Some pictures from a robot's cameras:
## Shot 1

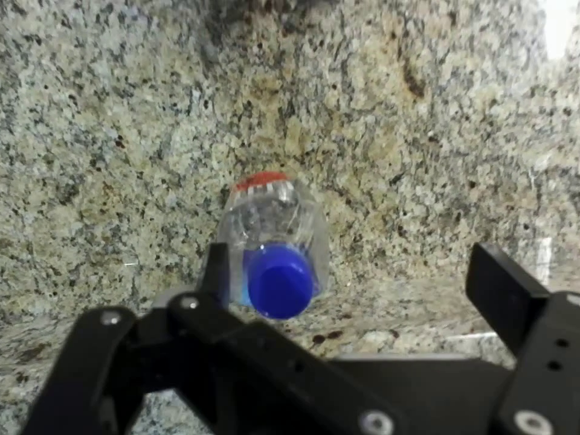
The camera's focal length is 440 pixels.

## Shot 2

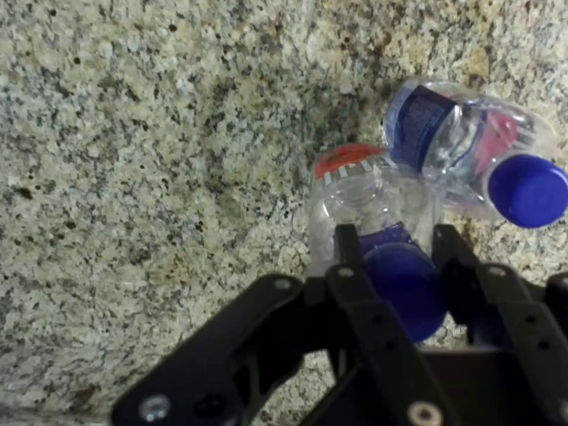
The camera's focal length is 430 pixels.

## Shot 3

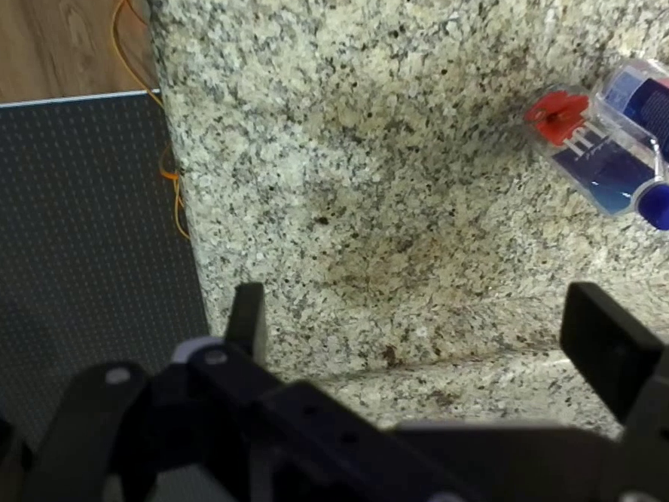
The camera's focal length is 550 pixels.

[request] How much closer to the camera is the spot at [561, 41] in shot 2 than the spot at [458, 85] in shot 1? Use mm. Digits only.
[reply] 50
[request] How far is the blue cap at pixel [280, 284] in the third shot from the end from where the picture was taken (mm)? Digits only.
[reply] 198
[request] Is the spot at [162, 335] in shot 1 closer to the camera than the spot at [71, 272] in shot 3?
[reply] yes
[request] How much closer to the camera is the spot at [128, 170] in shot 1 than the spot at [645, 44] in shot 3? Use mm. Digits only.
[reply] 166
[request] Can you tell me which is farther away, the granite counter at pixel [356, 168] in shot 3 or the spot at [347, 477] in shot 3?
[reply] granite counter at pixel [356, 168] in shot 3
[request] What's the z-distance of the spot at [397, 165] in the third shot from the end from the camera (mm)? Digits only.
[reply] 376
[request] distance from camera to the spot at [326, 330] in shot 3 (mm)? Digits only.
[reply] 660
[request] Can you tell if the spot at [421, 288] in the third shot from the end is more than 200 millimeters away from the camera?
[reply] yes
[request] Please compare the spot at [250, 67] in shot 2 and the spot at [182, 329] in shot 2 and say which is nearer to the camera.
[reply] spot at [250, 67] in shot 2
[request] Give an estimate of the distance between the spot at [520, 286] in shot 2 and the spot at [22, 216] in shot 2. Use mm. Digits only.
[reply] 389
